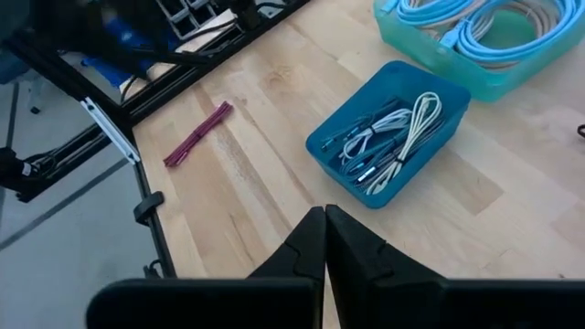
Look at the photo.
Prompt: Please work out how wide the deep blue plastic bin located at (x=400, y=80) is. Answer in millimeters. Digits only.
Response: 132

